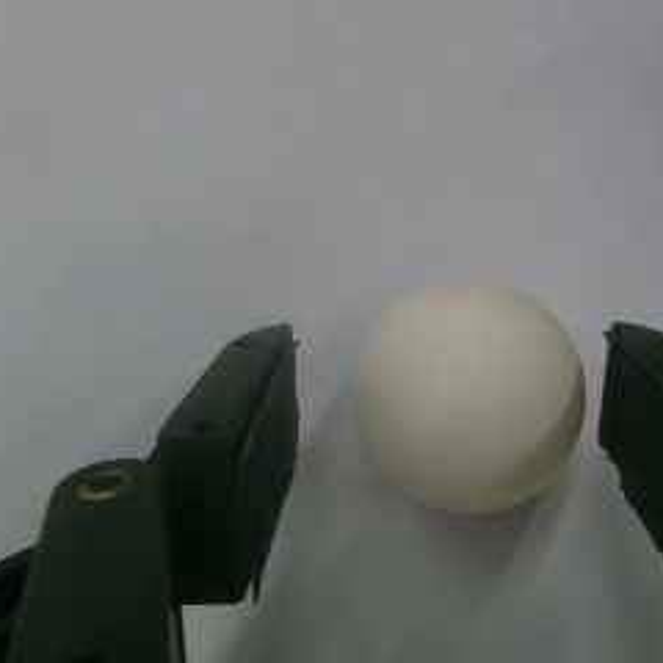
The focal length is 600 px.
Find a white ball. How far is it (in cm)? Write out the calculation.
Position in the image: (471, 396)
Edges: (354, 397), (584, 397)
Size in the image = 584 - 354 = 230 px
Physical size ≈ 3.2 cm
Distance from the camera = focal length · physical size / size in the image = 600 · 3.2 / 230 = 8.3 cm
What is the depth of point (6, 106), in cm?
17.2
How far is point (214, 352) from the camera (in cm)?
13.2
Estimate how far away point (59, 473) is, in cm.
11.5
